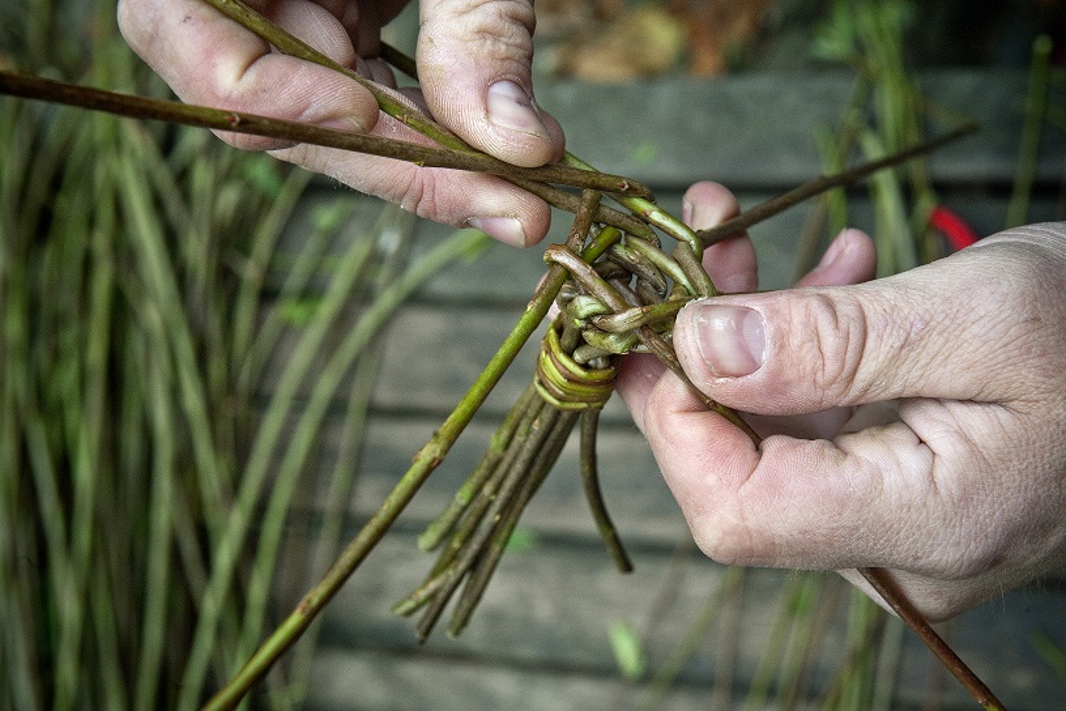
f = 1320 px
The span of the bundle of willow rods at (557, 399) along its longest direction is 3 in.
